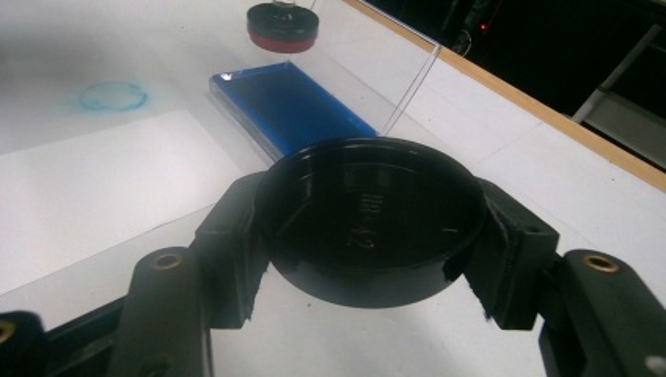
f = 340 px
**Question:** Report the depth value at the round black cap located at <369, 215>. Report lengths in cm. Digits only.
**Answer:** 11.3

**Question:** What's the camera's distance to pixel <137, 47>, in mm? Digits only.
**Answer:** 339

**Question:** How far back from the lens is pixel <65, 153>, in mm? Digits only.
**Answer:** 229

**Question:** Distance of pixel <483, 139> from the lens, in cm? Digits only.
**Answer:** 34.5

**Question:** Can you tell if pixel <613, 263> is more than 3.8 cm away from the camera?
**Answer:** yes

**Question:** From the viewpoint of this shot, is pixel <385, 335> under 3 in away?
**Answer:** no

